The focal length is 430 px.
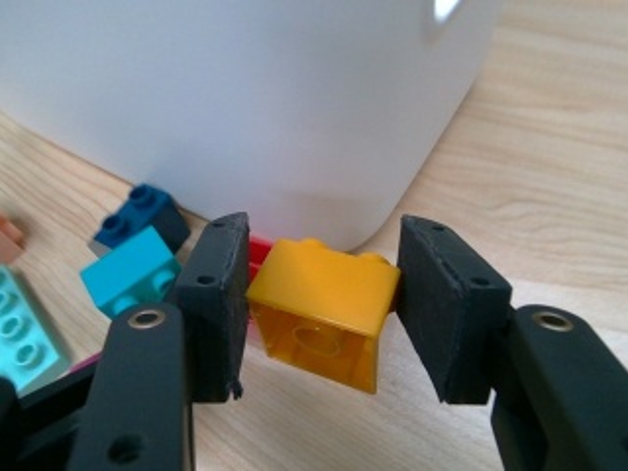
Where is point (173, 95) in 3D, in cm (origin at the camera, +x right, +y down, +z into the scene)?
(-4.1, -4.1, 12.1)

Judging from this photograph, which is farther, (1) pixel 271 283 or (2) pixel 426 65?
(2) pixel 426 65

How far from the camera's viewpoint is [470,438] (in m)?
0.139

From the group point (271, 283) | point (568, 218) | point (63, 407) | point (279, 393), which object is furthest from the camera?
point (568, 218)

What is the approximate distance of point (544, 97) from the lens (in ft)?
0.733

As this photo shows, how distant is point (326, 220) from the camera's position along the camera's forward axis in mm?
146

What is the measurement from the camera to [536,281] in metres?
0.167

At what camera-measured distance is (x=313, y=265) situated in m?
0.101

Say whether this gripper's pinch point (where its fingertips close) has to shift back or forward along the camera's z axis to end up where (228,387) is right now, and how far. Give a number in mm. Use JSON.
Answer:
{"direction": "back", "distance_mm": 31}

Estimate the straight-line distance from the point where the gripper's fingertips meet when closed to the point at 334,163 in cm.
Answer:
3.0

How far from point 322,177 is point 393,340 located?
0.229 feet

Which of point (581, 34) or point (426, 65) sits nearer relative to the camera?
point (426, 65)

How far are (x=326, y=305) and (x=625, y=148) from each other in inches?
7.17

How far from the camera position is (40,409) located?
0.061m

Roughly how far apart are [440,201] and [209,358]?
0.466ft

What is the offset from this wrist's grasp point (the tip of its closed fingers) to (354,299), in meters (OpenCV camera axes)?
(0.007, 0.006, -0.018)

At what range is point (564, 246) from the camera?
0.572ft

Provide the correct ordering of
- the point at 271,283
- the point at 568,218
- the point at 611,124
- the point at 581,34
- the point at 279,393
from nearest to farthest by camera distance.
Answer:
1. the point at 271,283
2. the point at 279,393
3. the point at 568,218
4. the point at 611,124
5. the point at 581,34

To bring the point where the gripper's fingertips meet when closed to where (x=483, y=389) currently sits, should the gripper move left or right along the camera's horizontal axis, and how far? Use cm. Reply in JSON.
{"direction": "right", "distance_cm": 2.9}

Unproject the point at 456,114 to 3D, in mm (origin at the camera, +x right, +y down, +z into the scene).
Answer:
(72, -62, 222)

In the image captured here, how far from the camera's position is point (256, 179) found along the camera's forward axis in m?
0.136

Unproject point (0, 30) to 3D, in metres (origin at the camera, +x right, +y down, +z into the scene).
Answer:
(-0.114, -0.075, 0.147)

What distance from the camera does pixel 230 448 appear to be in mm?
142

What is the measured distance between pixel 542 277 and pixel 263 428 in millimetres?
118

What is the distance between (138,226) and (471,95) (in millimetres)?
180
